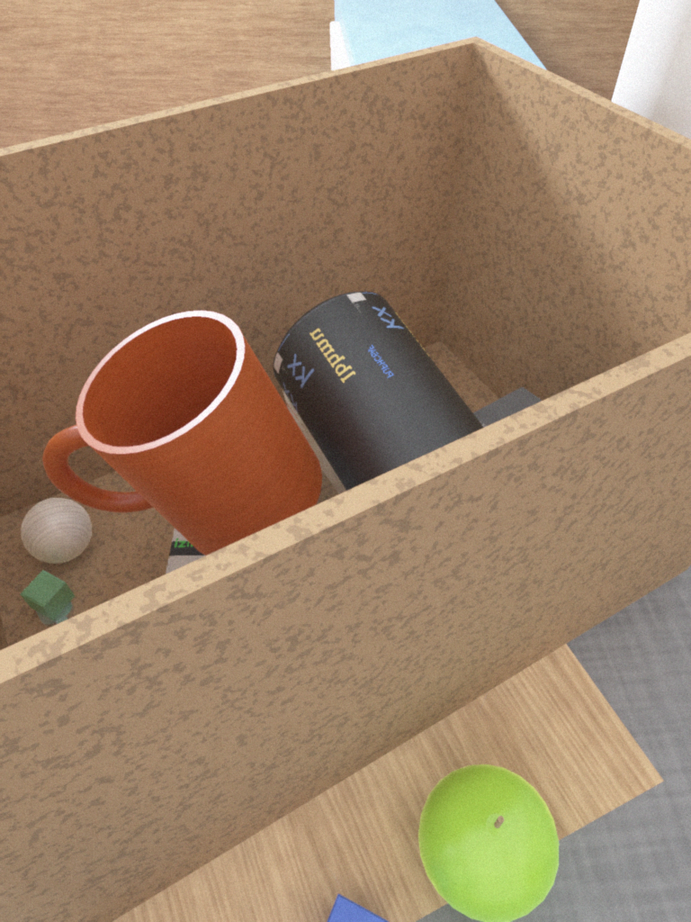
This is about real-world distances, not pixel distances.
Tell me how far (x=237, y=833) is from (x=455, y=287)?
14.88 inches

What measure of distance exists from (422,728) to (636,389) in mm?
219

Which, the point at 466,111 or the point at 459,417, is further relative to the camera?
the point at 466,111

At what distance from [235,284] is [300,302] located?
2.01 inches

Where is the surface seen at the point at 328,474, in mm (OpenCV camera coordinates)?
(-11, 9, 443)

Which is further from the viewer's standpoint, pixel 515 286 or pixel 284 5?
pixel 284 5

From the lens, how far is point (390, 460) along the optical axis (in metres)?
0.298

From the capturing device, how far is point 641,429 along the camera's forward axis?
221 mm

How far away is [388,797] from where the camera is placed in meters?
0.325

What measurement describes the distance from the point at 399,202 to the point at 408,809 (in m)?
0.352

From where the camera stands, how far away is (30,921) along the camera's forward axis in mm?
243

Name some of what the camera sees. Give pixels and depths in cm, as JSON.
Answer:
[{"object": "ball", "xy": [56, 530], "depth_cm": 38.6}, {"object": "can", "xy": [367, 388], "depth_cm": 30.9}]

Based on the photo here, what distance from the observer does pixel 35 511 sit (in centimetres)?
39.1

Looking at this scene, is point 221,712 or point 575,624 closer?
point 221,712

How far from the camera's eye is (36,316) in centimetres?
35.7

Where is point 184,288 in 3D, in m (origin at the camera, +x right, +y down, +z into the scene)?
(-0.095, -0.102, 0.391)

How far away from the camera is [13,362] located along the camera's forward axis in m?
0.368

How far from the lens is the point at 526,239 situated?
1.324 ft
